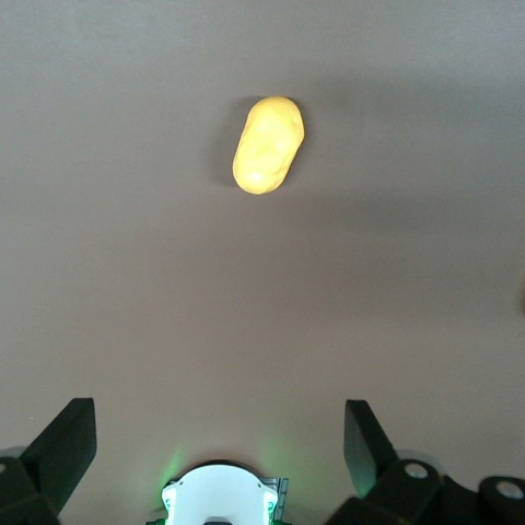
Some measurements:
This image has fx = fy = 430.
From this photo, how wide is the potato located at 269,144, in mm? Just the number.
52
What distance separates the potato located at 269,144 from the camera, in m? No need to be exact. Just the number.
0.37
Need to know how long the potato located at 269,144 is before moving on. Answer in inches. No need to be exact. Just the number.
4
